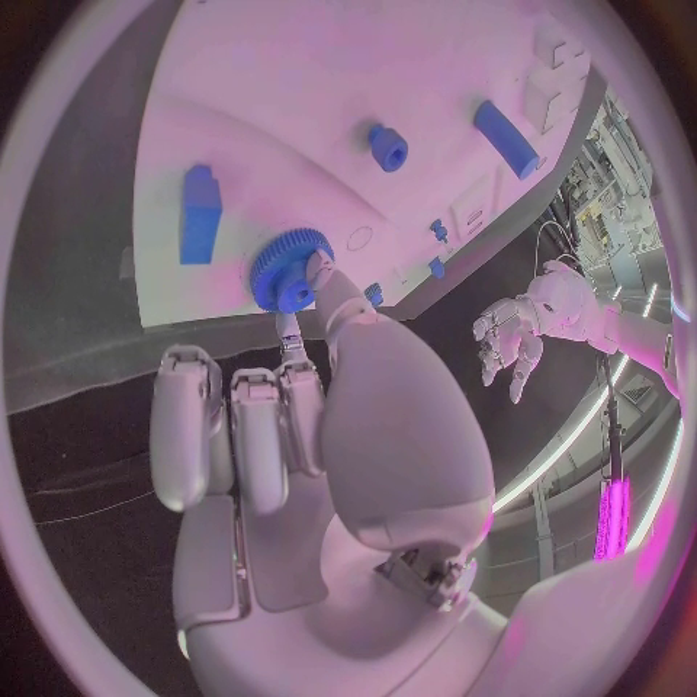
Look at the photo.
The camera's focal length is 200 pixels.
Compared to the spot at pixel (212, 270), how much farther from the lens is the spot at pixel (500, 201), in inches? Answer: Around 3.4 inches, I think.
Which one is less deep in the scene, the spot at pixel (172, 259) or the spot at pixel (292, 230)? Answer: It's the spot at pixel (172, 259).
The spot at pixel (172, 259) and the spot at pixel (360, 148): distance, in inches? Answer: approx 3.9 inches
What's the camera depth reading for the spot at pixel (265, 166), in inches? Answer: Depth: 2.6 inches.
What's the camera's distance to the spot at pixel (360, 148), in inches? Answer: 2.6 inches.
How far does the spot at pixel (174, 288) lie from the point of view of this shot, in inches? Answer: 3.4 inches.
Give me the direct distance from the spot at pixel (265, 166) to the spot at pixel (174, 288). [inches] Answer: Looks like 3.0 inches.
